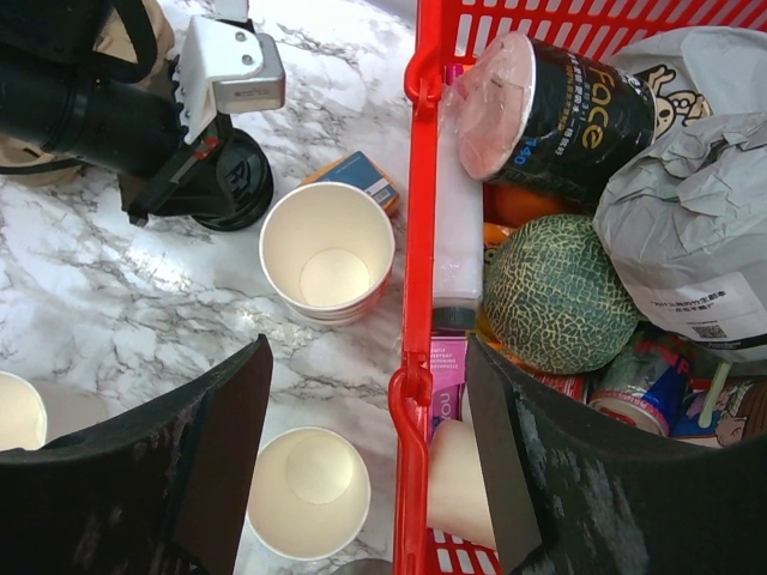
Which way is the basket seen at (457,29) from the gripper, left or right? Right, I think.
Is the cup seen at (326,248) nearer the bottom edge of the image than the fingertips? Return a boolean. False.
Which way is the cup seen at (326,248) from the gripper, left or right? Left, I think.
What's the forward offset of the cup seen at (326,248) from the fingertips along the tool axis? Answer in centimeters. Close to 21.2 cm.
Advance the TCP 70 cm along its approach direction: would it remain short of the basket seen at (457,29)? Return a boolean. false
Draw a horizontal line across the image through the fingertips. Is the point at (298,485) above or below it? In the image, the point at (298,485) is below the fingertips.
